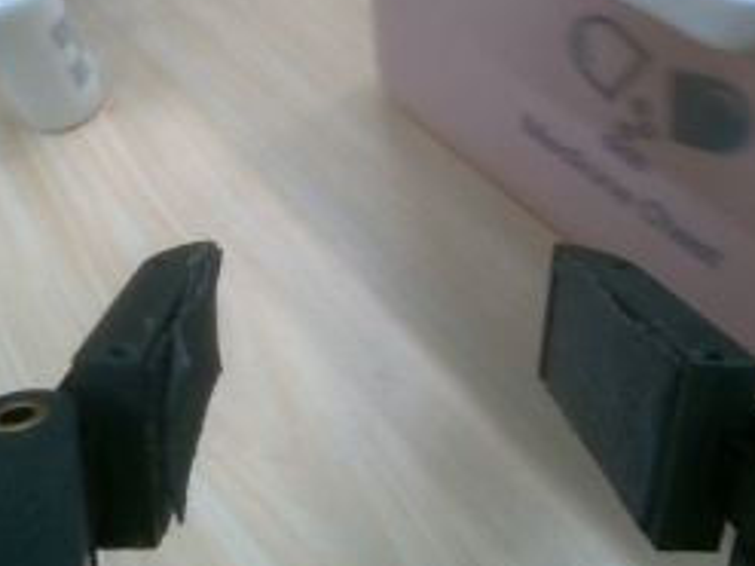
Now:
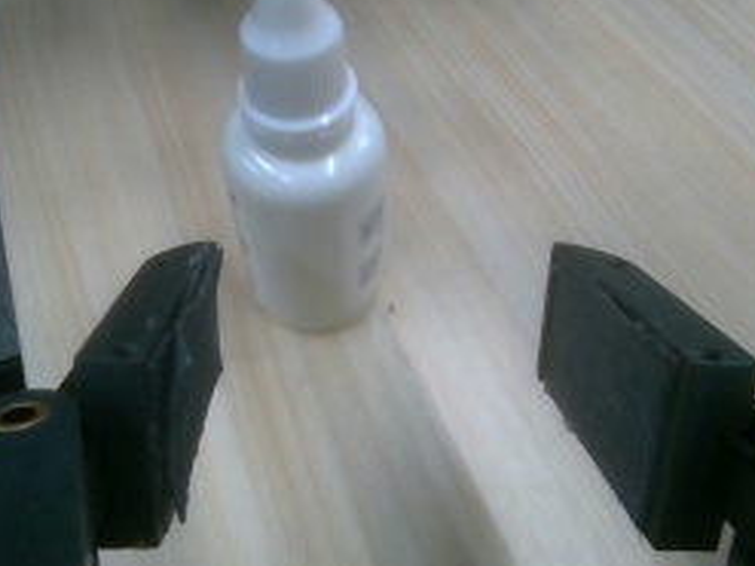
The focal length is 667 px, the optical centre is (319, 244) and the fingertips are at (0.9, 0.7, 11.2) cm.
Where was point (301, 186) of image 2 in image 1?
[4, 4]
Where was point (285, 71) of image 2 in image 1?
out of view
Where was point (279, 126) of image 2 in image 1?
out of view
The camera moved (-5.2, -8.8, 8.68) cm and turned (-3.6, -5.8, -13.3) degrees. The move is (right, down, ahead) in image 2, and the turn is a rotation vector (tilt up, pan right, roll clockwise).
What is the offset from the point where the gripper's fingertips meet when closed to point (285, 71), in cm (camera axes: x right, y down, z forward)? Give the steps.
Match in image 1: out of view, so can't triangulate
Depth ~ 10.1 cm
Right of the camera = (x - centre x) * depth / focal length = (285 - 319) * 10.1 / 667 = -0.5 cm
Down from the camera = (y - centre y) * depth / focal length = (71 - 244) * 10.1 / 667 = -2.6 cm
Offset = (right, down, depth) - fingertips = (-0.5, -2.6, 10.1) - (0.9, 0.7, 11.2) = (-1.4, -3.3, -1.1) cm
Between the fingers? no
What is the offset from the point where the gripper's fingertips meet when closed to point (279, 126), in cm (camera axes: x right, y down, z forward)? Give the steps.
Match in image 1: out of view, so can't triangulate
Depth ~ 10.8 cm
Right of the camera = (x - centre x) * depth / focal length = (279 - 319) * 10.8 / 667 = -0.6 cm
Down from the camera = (y - centre y) * depth / focal length = (126 - 244) * 10.8 / 667 = -1.9 cm
Offset = (right, down, depth) - fingertips = (-0.6, -1.9, 10.8) - (0.9, 0.7, 11.2) = (-1.5, -2.6, -0.4) cm
Between the fingers? no
